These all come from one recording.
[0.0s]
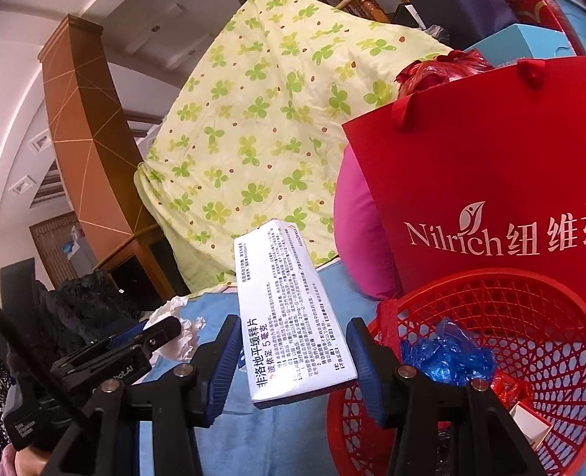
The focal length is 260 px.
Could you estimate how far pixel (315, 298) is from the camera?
0.115 metres
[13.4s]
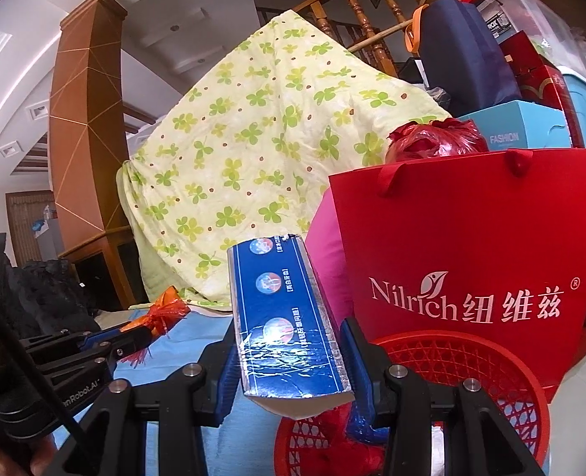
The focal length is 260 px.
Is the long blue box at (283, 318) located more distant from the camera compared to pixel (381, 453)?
no
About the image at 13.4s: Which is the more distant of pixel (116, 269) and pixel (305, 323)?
pixel (116, 269)
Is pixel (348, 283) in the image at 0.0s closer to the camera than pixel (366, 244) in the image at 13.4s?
no
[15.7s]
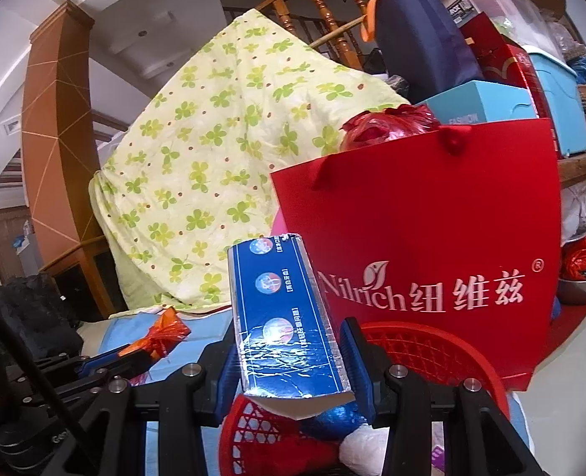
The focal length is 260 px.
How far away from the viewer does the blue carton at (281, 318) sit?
0.104 metres
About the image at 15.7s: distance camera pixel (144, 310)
0.863 metres
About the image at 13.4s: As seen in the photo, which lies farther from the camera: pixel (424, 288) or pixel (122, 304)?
pixel (122, 304)
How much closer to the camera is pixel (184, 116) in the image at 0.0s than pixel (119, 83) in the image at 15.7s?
1.109 metres
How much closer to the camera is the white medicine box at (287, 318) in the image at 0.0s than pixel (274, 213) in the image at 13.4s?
0.997 metres
